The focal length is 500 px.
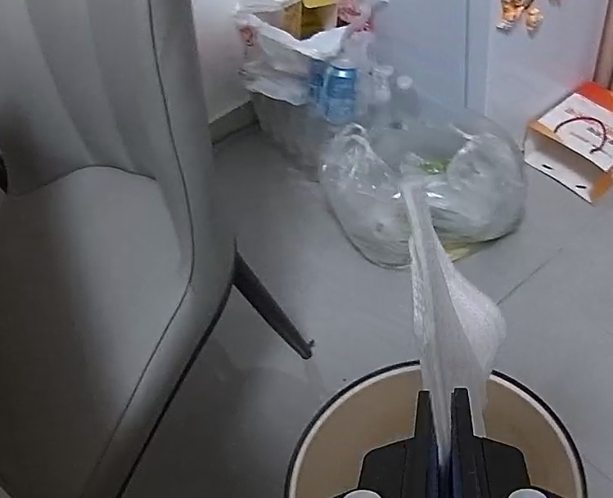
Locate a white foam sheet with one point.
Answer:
(451, 320)

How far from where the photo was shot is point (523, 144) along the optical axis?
3.427ft

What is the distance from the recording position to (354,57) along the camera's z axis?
2.943 ft

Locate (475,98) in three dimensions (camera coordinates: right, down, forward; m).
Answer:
(0.311, -0.292, 0.892)

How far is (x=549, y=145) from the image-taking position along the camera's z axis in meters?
0.98

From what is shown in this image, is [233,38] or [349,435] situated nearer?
[349,435]

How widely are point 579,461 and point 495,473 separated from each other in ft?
1.07

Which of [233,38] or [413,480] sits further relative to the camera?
[233,38]

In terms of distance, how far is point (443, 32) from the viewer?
850 millimetres

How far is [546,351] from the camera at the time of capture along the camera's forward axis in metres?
0.80

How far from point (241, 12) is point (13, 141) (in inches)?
23.61

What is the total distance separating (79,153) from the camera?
65.8cm

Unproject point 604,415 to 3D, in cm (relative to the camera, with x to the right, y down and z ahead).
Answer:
(48.8, 28.1, 70.2)

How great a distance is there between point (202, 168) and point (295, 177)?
757mm

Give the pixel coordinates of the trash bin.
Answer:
(553, 410)

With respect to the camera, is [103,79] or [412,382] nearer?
[412,382]

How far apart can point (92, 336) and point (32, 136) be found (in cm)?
33.4

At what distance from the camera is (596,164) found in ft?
2.94

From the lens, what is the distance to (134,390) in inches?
17.60
